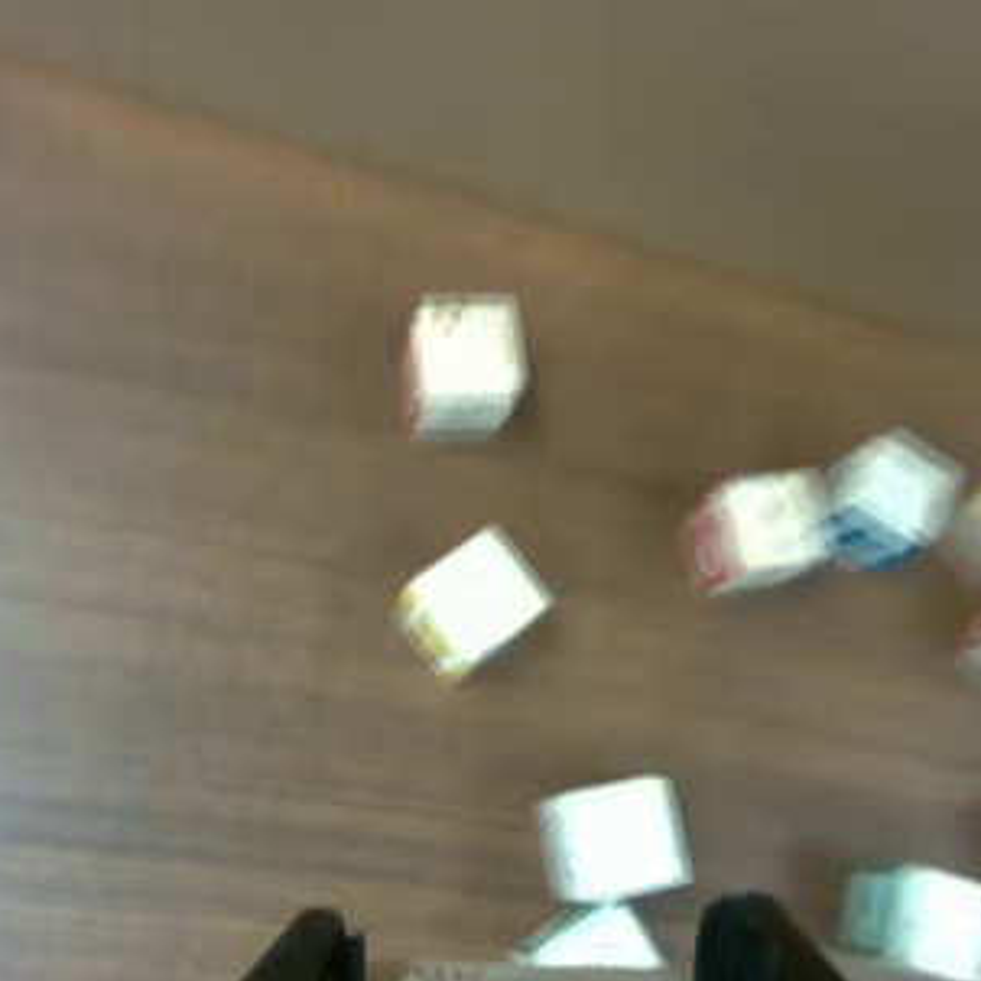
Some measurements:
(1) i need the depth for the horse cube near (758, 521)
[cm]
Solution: 33.8 centimetres, roughly.
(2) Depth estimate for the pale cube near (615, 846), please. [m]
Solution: Somewhere near 0.296 metres.
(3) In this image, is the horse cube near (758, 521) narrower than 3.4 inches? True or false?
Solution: True.
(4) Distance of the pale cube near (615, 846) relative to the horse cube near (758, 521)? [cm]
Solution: I get 11.3 centimetres.
